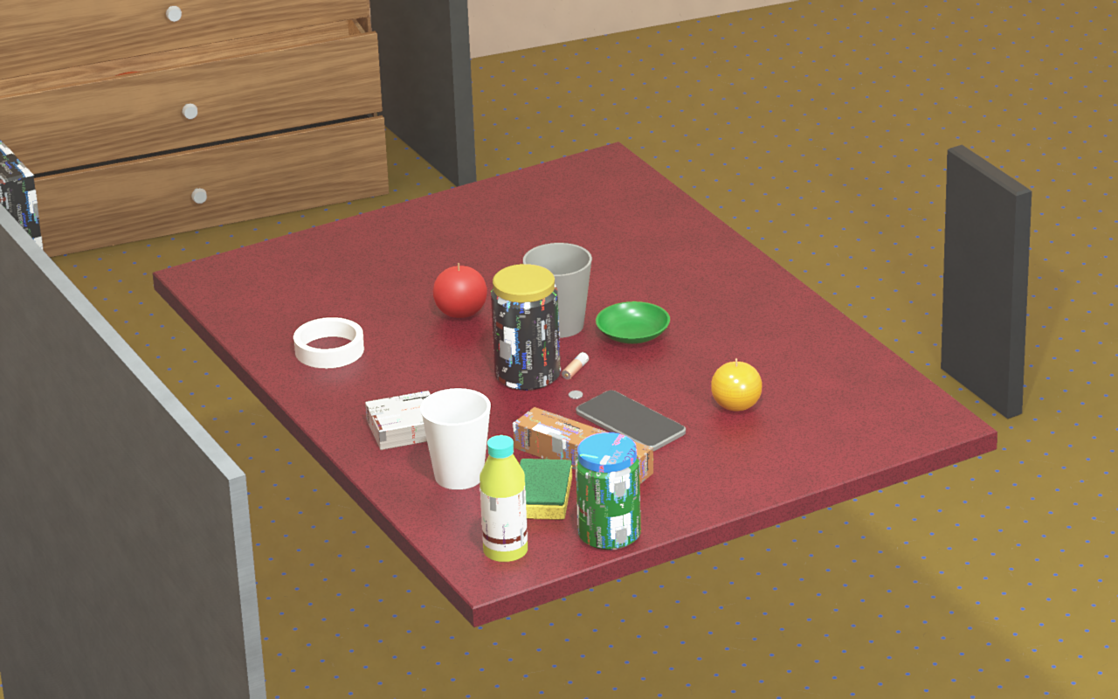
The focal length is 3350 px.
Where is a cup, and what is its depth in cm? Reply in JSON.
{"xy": [456, 435], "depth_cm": 412.2}
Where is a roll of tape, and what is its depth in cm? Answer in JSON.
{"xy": [333, 354], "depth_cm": 443.2}
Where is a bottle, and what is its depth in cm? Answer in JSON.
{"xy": [503, 502], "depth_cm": 399.0}
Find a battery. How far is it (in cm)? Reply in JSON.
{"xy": [575, 365], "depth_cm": 440.1}
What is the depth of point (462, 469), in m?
4.16
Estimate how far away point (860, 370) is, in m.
4.39
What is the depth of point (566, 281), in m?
4.44
